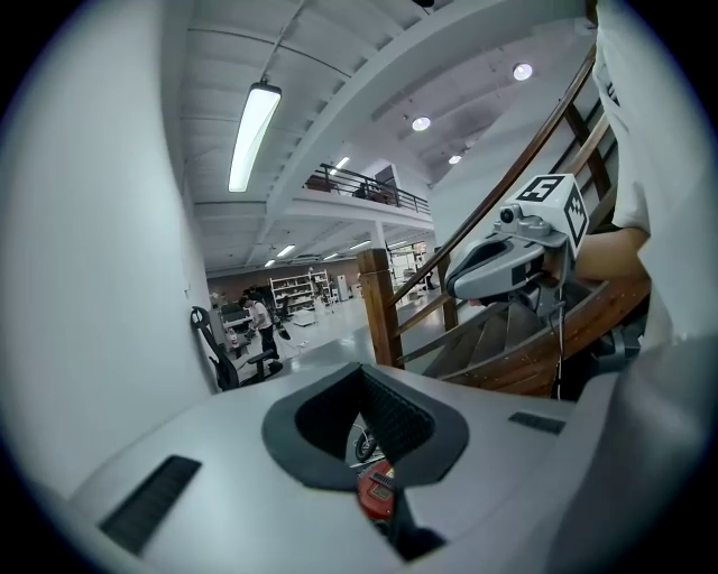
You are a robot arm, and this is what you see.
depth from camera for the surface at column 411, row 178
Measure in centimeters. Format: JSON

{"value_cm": 602.9}

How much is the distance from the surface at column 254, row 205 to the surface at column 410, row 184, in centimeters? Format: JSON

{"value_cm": 583.2}

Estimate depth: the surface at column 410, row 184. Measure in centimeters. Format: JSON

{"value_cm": 594.1}

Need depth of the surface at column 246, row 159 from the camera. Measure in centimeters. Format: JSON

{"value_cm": 100.2}

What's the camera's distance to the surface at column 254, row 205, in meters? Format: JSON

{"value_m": 2.313}

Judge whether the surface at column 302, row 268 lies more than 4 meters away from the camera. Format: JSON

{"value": true}

